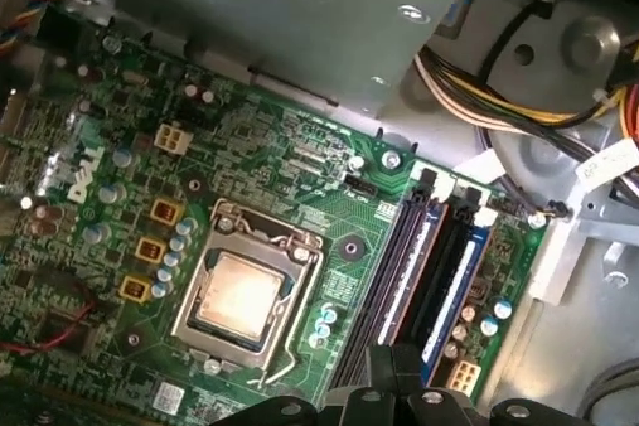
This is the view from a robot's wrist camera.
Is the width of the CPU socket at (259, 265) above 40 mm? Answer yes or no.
yes

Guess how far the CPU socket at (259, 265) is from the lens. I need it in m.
I'd say 0.219 m.

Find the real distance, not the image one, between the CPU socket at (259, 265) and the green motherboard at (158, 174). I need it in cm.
About 6.0 cm, straight-line.

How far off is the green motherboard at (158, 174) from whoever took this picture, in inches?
8.7 in.

